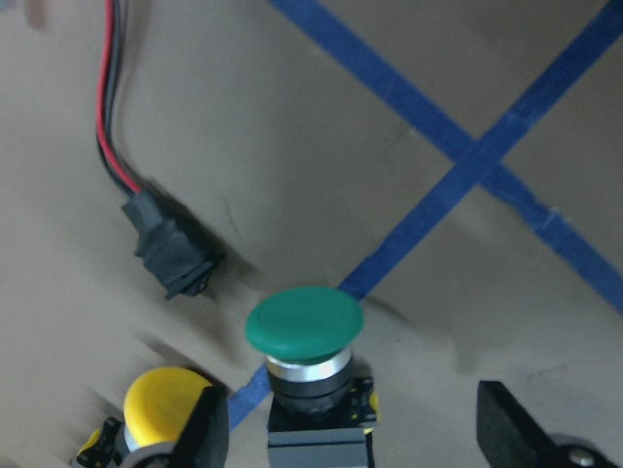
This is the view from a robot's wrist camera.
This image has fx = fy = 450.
Where along the depth axis is the surface at x=311, y=417, counting from the camera? About 15.1 cm.
How far does the surface at x=151, y=329 lie from the point of view of this shot? Looks like 17.4 cm.
Measure how far the surface at x=342, y=268 and the surface at x=363, y=35 are from each other. roughly 7.8 cm
I'm trying to figure out how much farther back the surface at x=342, y=268 is than the surface at x=363, y=35. Any idea? About 2.2 cm further away.
Check whether the distance from the camera to the surface at x=468, y=134 is below 6.3 cm. Return a boolean. False
